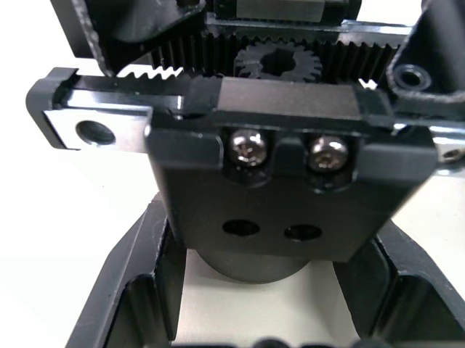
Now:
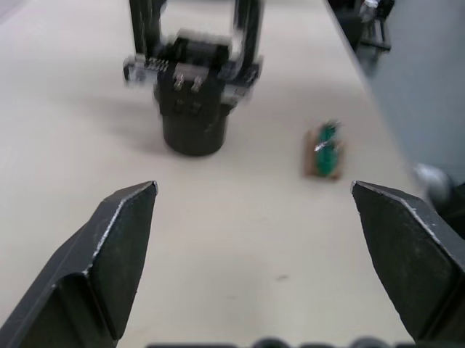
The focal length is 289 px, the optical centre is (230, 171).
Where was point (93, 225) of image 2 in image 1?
on the gripper
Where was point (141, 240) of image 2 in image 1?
on the gripper
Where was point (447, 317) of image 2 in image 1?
on the gripper
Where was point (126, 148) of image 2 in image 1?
hidden
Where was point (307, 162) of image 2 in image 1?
out of view
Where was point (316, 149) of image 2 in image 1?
out of view
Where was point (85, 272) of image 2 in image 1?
on the gripper
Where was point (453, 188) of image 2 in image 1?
out of view
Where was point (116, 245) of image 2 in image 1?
on the gripper
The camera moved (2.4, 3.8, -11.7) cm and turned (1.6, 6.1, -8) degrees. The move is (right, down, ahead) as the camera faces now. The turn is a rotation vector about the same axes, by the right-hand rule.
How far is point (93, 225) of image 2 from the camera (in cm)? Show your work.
Same point in image 1: it moves with the camera, so can't triangulate
Depth by eye ~ 6.6 cm
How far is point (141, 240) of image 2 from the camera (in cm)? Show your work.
Same point in image 1: it moves with the camera, so can't triangulate
Depth by eye ~ 8.4 cm
